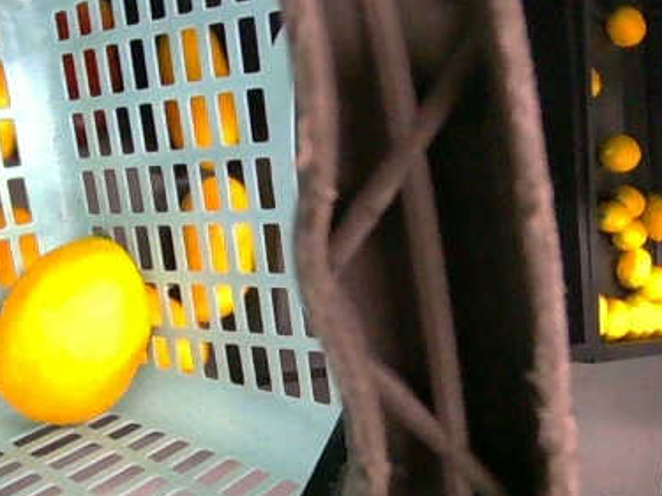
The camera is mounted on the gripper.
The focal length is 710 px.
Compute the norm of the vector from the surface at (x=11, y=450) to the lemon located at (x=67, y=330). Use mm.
66 mm

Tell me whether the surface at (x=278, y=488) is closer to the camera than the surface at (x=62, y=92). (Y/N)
Y

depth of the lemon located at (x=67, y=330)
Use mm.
290 mm

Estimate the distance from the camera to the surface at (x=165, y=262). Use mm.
316 mm

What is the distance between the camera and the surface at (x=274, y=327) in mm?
291 mm

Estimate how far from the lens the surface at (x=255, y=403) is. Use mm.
306 mm

